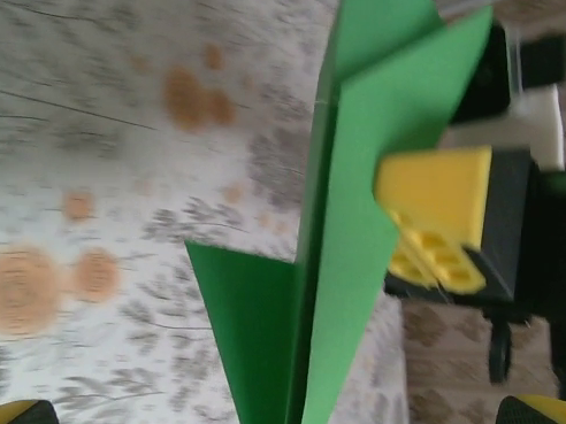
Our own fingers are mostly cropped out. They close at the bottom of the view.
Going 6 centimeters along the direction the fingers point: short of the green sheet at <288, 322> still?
No.
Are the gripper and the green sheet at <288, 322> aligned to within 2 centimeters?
Yes.
